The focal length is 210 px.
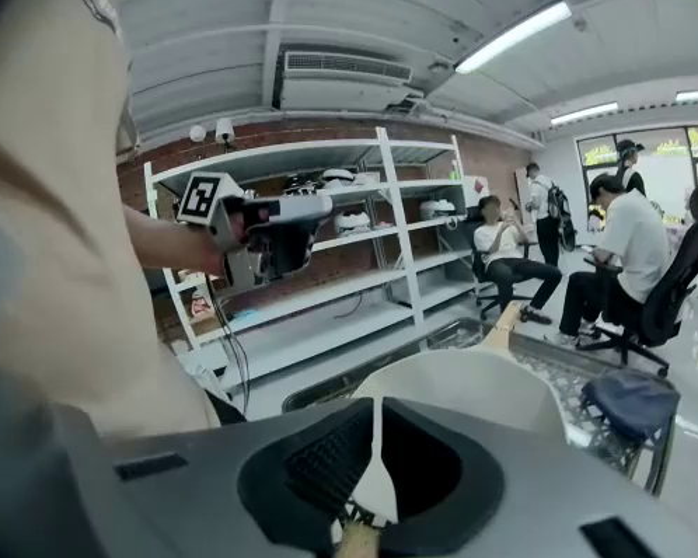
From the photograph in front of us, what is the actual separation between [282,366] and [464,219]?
94.24 inches

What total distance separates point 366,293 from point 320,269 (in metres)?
0.64

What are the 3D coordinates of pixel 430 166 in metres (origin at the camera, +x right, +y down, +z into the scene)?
(1.141, -1.661, 2.746)

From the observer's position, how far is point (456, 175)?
213.8cm

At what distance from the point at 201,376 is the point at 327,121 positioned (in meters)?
2.86

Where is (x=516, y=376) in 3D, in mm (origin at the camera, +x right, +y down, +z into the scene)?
(259, 151, 248)

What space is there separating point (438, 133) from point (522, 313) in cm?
288.1

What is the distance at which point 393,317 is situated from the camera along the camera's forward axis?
2.12m

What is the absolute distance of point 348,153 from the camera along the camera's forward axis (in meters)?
1.97

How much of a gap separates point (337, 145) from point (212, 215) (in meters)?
1.84

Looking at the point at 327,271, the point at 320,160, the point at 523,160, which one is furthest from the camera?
the point at 523,160

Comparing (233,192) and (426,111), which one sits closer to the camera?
(233,192)

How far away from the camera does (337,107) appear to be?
2.12m

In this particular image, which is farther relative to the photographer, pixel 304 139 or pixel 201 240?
pixel 304 139

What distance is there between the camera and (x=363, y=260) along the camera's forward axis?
8.471 feet

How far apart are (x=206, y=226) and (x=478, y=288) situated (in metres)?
2.83

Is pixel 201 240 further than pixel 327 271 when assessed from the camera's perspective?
No

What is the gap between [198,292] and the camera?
5.031 feet

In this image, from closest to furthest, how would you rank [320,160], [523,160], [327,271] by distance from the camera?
1. [320,160]
2. [327,271]
3. [523,160]

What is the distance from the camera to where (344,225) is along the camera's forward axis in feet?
6.23

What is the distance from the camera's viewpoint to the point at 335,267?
8.134 feet

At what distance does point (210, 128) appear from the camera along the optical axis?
184.4cm

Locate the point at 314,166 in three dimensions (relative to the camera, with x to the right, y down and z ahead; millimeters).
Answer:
(-386, -1207, 2162)
